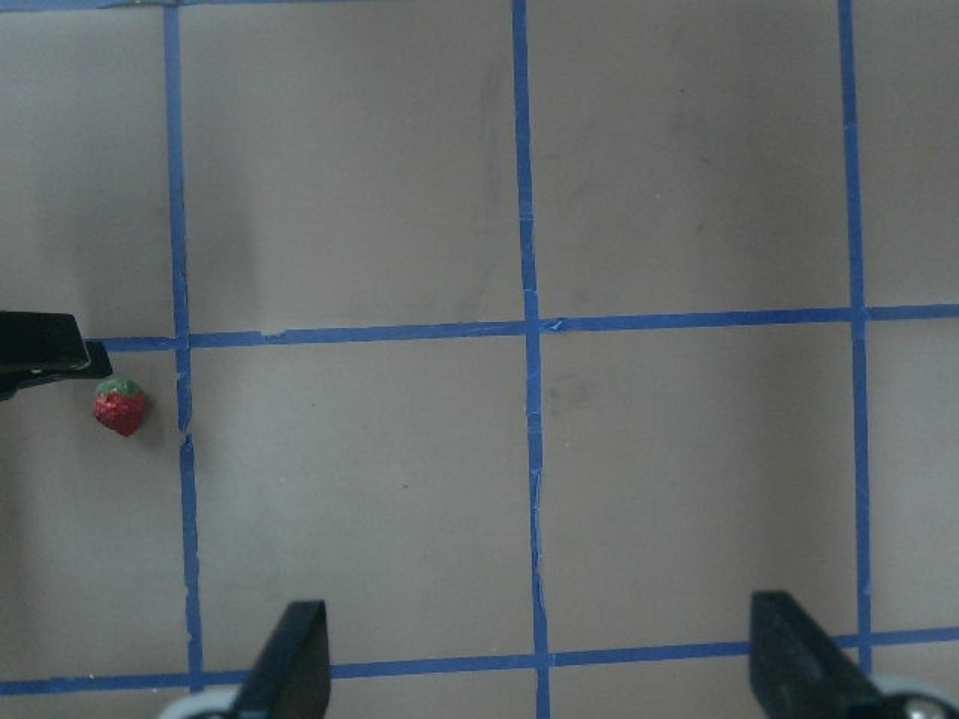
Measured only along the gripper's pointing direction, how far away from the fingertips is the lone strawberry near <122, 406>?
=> 293 millimeters
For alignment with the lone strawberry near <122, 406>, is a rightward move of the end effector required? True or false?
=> False
